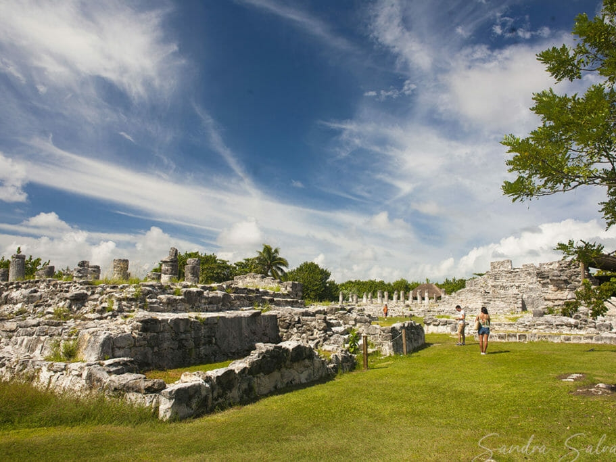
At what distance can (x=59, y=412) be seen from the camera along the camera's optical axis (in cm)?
594

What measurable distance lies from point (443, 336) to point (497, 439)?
672 inches

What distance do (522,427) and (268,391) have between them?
478cm

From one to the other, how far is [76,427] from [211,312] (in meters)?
7.46

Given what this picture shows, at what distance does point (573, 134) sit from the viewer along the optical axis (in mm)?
6188

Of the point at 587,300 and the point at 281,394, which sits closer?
the point at 587,300

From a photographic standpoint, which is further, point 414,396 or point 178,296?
point 178,296

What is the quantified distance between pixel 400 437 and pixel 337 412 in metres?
1.56

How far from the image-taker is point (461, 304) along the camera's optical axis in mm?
35427

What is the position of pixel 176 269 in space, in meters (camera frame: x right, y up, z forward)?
(-5.70, -1.67, 17.15)

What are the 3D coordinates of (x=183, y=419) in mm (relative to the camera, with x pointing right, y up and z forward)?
(-2013, -3051, 6388)

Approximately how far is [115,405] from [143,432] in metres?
0.85

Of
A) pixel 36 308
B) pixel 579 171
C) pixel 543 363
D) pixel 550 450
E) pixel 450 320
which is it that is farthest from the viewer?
pixel 450 320

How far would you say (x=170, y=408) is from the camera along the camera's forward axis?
6.22 m

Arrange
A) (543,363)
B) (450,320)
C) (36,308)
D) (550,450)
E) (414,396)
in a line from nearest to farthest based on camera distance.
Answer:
(550,450) < (414,396) < (543,363) < (36,308) < (450,320)

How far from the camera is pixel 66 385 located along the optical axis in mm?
7250

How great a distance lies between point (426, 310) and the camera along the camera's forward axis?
126 feet

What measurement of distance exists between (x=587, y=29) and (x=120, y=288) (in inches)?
546

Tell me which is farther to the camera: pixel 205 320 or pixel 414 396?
pixel 205 320

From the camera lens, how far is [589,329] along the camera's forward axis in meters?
19.8

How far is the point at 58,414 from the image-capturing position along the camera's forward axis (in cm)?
592

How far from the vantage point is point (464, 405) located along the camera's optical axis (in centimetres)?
727

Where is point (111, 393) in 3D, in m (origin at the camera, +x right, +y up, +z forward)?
(-3.31, -2.73, 6.64)
